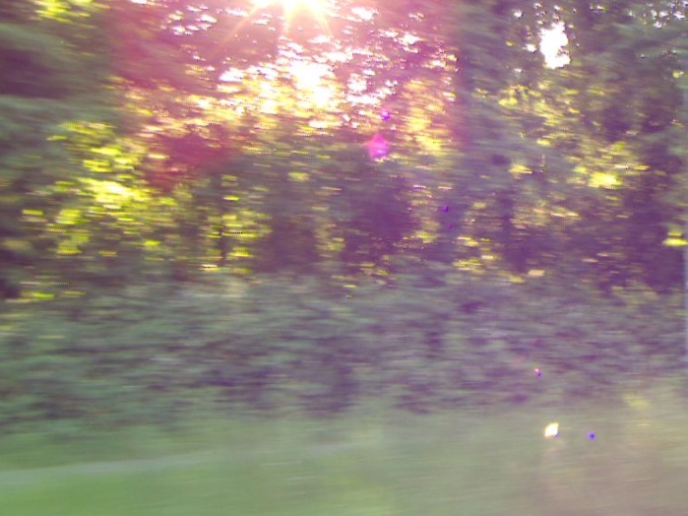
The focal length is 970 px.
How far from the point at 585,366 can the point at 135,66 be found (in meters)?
7.77

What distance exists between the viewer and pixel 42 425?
11.0 m

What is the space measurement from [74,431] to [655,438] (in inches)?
264

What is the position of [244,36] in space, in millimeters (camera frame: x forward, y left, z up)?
(17027, 1637, 3634)

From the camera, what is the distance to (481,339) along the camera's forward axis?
13.8 meters

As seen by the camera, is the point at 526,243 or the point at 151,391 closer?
the point at 151,391

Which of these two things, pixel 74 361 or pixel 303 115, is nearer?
pixel 74 361

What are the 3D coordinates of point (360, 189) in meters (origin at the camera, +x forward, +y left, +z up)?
(15.92, -0.31, 1.06)

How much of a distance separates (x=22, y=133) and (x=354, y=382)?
514cm

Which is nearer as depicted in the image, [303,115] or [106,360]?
[106,360]

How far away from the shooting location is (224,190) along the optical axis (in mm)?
15969

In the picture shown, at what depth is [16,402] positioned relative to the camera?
1124 cm

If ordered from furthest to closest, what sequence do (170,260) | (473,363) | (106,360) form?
1. (170,260)
2. (473,363)
3. (106,360)

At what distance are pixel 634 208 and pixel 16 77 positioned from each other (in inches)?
444

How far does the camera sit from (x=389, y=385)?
1277 centimetres

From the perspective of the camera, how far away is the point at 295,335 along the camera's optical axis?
12972 mm

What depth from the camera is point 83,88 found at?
13.8m

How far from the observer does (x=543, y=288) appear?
1859 centimetres

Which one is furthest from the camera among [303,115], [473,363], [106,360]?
[303,115]

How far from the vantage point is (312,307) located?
1401cm

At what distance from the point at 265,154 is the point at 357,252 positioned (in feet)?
11.2

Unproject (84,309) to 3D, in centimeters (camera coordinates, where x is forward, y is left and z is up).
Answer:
(1386, 348, -68)

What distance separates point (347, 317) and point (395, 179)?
4922 mm
